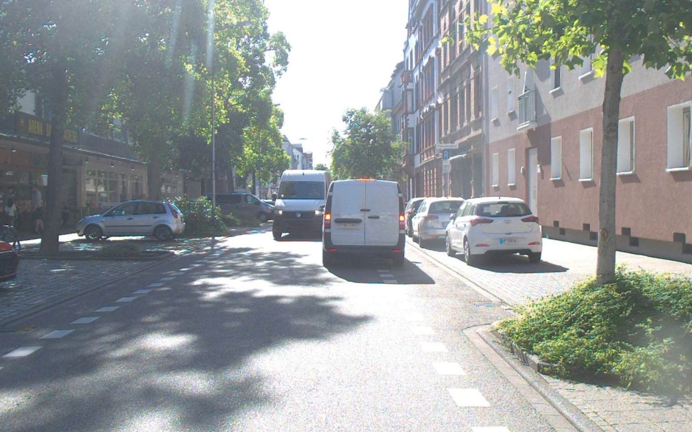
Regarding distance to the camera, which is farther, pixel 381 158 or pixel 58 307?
pixel 381 158

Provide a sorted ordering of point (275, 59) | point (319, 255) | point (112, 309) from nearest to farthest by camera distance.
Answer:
point (112, 309) < point (319, 255) < point (275, 59)

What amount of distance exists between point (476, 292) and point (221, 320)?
4839mm

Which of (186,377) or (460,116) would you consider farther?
(460,116)

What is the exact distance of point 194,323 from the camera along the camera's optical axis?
9.27 metres

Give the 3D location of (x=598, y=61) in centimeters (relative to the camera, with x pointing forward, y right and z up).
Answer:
(832, 288, 168)

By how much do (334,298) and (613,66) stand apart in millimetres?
5981

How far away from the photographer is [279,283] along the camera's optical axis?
1329 cm

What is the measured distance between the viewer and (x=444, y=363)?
7036 mm

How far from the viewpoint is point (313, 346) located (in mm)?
7791

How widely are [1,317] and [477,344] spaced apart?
21.4 feet

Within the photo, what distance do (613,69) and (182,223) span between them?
22.3m

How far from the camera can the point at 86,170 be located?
4142cm

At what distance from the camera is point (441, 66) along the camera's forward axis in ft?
157

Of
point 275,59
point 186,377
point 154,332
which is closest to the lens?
point 186,377

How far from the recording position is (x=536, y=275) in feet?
47.1

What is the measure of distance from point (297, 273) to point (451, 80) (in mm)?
31641

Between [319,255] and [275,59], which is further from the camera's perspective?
[275,59]

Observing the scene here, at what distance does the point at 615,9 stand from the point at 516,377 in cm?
323

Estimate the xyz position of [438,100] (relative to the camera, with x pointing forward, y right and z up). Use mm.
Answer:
(49728, 6279, 7475)

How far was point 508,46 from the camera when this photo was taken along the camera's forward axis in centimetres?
785

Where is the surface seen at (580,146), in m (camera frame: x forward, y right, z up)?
(21.54, 6.92, 1.95)

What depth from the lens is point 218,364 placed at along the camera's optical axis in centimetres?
694
